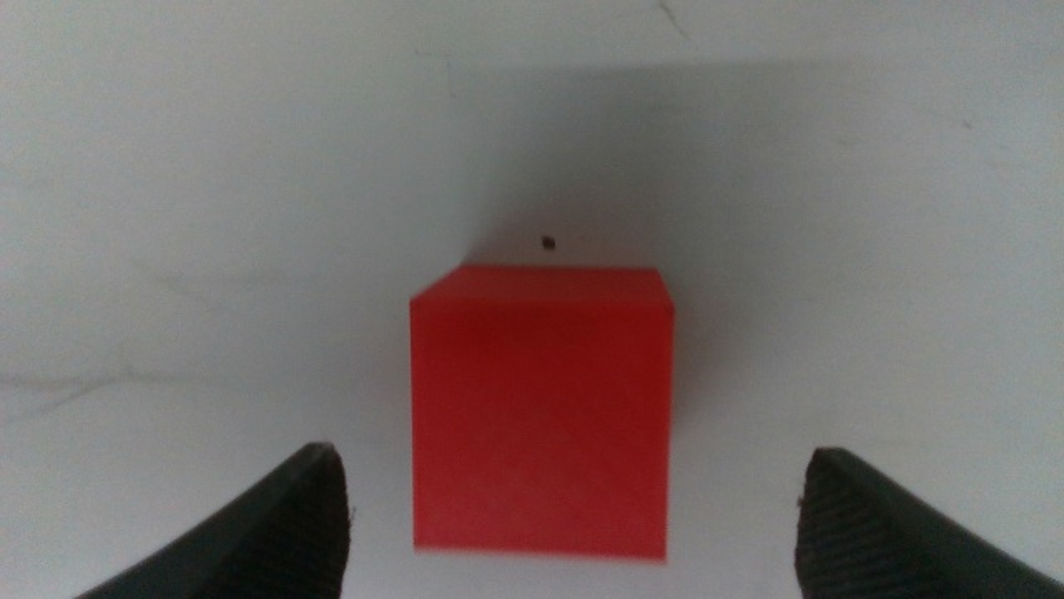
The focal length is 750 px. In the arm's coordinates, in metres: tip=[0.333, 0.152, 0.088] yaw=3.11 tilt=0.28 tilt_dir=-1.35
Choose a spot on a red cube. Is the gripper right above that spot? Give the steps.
Red cube: at (541, 341)
Going straight down, the gripper lands at: (570, 461)
Error right in the image ≈ -0.006 m
Error up in the image ≈ 0.023 m
Image right, in the arm's axes = (cos(yaw), sin(yaw)) = (cos(3.11), sin(3.11)) = (-1.000, 0.032)
Image up, in the arm's axes = (-sin(yaw), cos(yaw)) = (-0.032, -1.000)
Move = error right * image right + error up * image up = -0.006 * (-1.000, 0.032) + 0.023 * (-0.032, -1.000) = (0.005, -0.023) m
Goal = tip + move = (0.333, 0.152) + (0.005, -0.023) = (0.338, 0.129) m
Distance to move = sqrt(0.005^2 + (-0.023)^2) = 0.024 m
Lined up (within 0.02 m)? 0.024 >= 0.02, so no
